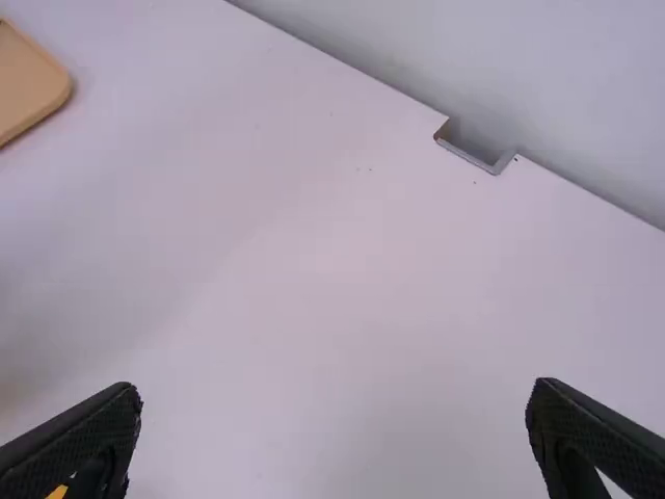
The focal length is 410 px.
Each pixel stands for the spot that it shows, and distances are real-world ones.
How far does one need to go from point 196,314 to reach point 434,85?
29.0 cm

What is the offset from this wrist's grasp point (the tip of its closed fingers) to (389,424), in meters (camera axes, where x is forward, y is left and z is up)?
(0.159, -0.034, -0.072)

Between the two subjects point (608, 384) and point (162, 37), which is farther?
point (162, 37)

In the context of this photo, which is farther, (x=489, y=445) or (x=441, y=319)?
(x=441, y=319)

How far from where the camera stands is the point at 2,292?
0.313 meters

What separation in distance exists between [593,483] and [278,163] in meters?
0.314

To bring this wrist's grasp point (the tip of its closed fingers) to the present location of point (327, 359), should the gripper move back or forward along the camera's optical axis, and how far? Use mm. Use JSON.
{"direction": "forward", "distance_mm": 180}

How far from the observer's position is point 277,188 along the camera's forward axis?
33.9cm

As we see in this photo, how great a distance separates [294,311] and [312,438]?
84 mm

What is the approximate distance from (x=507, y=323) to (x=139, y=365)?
25.5 centimetres

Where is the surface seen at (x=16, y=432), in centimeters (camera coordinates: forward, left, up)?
(26.7, 21.0, -11.8)

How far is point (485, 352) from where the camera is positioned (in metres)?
0.269

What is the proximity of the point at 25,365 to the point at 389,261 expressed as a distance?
0.889ft

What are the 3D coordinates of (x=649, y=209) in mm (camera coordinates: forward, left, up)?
(318, -249, 35)

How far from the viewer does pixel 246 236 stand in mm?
321

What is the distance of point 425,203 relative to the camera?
1.063 feet

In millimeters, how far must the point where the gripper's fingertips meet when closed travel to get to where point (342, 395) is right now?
178

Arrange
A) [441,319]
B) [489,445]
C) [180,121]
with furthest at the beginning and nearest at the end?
[180,121], [441,319], [489,445]

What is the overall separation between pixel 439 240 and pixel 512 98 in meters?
0.138

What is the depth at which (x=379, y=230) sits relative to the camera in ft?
1.035

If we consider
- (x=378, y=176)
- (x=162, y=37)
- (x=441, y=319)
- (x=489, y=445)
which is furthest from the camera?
(x=162, y=37)

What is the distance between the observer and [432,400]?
25.9 centimetres

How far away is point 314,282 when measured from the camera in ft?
0.984

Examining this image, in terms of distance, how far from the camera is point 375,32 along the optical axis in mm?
380

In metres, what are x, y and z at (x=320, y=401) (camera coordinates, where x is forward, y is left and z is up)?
(0.263, 0.009, -0.095)

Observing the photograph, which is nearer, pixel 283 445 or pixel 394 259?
pixel 283 445

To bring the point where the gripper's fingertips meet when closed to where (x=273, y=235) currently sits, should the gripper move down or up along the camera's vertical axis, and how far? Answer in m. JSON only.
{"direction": "up", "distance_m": 0.050}
